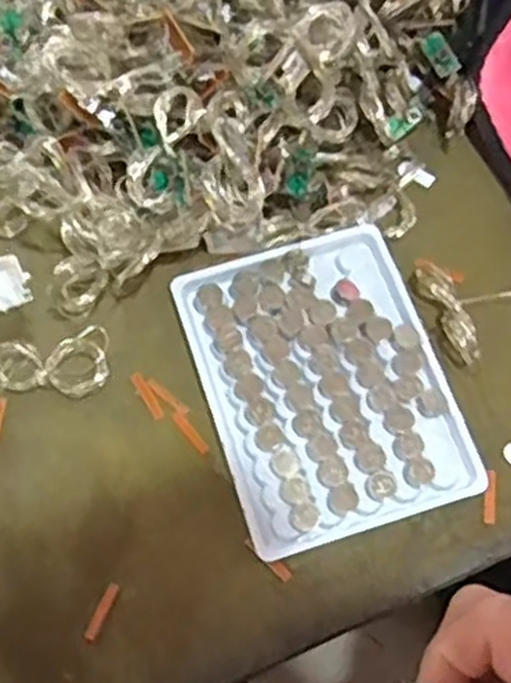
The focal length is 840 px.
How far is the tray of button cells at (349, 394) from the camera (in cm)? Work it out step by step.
Opposite edges: (280, 246), (375, 530)
Actual size ≈ 12.1 cm
Size in pixels = √((375 − 280)² + (530 − 246)²) = 299 px
Distance from the camera = focal length × actual size / size in pixels = 840 × 12.1 / 299 = 34.0 cm
